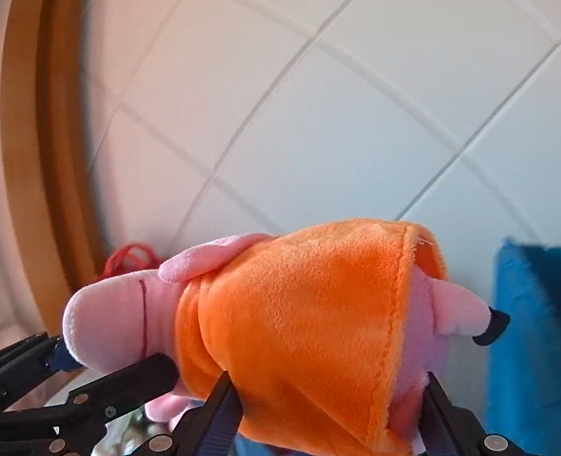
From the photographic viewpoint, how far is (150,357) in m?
0.122

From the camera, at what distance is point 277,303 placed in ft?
0.330

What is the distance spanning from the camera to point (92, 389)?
9.6 centimetres

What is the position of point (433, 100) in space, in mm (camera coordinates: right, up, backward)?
(313, 290, -629)

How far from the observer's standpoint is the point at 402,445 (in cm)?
7.9

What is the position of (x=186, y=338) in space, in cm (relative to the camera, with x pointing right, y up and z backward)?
(-3.9, -4.2, -12.4)

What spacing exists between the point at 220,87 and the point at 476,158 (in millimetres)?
617

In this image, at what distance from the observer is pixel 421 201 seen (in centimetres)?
68.5

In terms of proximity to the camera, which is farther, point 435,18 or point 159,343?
point 435,18

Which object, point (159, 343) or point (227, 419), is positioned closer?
point (227, 419)

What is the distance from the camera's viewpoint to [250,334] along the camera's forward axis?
0.101m

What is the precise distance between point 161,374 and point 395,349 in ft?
0.307

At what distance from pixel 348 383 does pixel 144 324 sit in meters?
0.092

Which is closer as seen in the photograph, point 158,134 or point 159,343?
point 159,343

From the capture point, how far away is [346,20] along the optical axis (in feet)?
2.113

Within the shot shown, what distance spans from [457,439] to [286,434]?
5.4cm

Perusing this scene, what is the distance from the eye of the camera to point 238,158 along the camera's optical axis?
2.614 feet
